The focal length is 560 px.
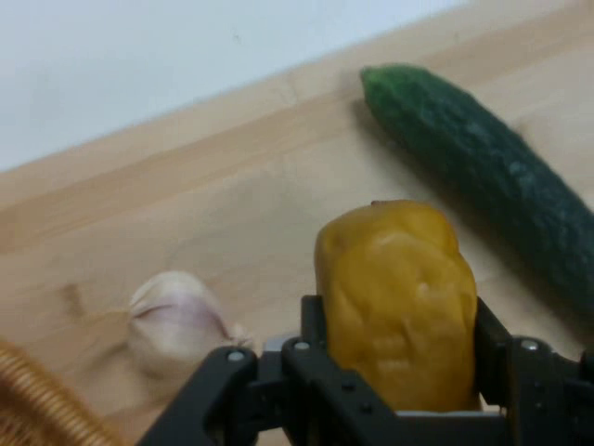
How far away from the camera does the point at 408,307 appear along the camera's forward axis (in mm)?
147

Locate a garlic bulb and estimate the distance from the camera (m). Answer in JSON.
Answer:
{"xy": [177, 319], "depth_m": 0.250}

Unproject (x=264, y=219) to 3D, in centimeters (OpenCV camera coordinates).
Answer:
(-1.7, -0.1, 29.8)

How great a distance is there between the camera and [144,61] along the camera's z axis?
314 millimetres

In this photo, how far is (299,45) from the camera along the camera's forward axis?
0.313 meters

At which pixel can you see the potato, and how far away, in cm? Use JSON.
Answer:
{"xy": [398, 301], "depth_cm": 14.8}

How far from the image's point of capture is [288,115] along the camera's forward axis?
1.006ft

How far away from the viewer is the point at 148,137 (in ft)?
1.008

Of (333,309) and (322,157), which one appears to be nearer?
(333,309)

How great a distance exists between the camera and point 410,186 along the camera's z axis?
0.979 ft

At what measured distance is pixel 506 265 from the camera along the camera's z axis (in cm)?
29.1

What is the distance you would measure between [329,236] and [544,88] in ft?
0.641

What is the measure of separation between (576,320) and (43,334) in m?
0.272

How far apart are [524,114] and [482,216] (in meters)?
0.060

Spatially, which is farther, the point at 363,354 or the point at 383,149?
the point at 383,149

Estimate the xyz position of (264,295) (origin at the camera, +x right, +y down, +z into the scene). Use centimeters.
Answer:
(-1.7, 3.8, 29.2)

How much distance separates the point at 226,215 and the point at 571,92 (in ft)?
0.641

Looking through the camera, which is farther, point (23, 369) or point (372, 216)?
point (23, 369)

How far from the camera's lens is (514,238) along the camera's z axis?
0.262 meters
